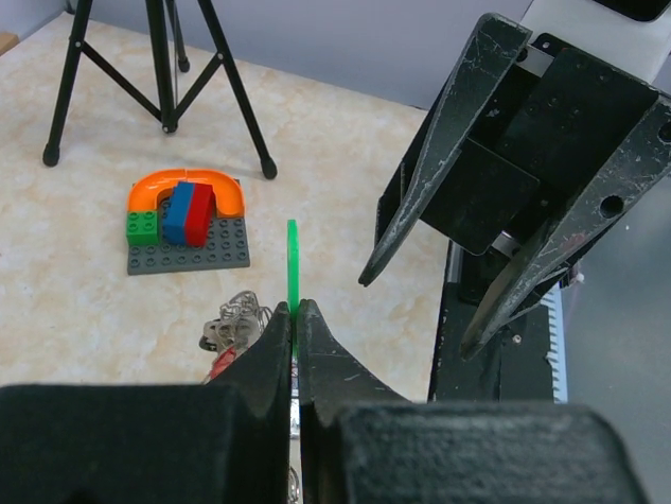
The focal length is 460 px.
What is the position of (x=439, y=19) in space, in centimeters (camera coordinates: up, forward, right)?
(34.2, 68.5, 15.1)

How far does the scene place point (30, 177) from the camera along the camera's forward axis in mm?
516

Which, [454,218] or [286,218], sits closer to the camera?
[454,218]

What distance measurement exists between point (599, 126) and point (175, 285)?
0.393m

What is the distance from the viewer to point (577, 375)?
0.480 meters

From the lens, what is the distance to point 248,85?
2.294 ft

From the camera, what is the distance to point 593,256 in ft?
1.937

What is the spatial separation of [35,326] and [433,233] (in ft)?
1.455

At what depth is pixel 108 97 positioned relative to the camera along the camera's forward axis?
2.067 ft

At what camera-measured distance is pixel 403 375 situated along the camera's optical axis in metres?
0.451

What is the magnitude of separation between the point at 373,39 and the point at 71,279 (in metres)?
0.562

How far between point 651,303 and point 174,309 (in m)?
0.537

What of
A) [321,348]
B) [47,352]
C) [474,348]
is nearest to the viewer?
[321,348]

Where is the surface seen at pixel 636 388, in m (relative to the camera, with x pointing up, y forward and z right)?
(-0.137, 0.482, 0.301)

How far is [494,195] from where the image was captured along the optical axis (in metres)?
0.220

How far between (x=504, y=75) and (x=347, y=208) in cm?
38.3

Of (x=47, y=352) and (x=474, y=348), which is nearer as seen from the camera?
(x=474, y=348)

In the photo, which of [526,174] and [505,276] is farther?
[526,174]

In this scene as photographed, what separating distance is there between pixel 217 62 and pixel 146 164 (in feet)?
0.548

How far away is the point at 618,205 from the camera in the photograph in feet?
0.600

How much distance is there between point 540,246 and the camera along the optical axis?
0.185 metres

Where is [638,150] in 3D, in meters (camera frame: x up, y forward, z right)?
(0.038, 0.180, 0.113)

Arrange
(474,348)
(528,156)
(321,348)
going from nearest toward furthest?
(321,348) → (474,348) → (528,156)
